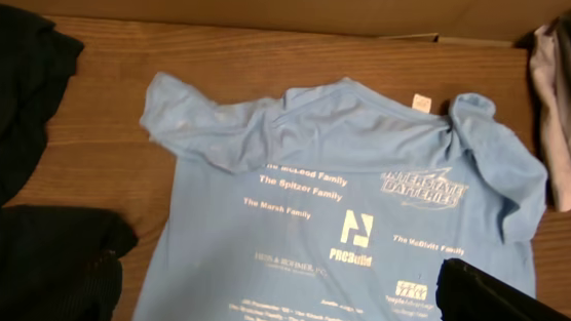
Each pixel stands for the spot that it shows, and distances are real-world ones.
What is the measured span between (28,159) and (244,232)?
0.871ft

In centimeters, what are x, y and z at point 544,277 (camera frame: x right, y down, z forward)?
(35.3, 15.9, 45.8)

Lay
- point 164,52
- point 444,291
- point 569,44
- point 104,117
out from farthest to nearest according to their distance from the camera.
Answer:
point 569,44
point 164,52
point 104,117
point 444,291

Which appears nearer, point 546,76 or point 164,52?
point 164,52

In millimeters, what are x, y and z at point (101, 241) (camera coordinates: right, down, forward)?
(-206, 91, 370)

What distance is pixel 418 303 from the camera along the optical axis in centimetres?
42.6

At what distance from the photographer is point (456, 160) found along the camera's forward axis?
0.467 meters

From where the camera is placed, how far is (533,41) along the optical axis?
1.710 feet

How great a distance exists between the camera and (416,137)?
46.3cm

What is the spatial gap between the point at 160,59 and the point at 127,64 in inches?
1.63

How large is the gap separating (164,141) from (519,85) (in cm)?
52.5

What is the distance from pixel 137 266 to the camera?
385 millimetres

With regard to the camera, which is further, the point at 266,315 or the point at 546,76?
the point at 546,76

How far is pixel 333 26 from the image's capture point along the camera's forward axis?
47.1 cm

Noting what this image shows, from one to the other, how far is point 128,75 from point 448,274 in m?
0.435

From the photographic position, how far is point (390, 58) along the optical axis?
0.483 meters

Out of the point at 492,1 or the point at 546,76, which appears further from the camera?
the point at 546,76

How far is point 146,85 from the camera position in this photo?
423 mm

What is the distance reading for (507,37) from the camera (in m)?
0.529

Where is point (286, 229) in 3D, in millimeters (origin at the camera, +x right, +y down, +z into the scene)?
(0, 85, 418)

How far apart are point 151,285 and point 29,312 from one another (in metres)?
0.358

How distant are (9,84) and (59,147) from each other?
8.6cm

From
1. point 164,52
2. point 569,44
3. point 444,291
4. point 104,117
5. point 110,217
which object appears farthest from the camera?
point 569,44
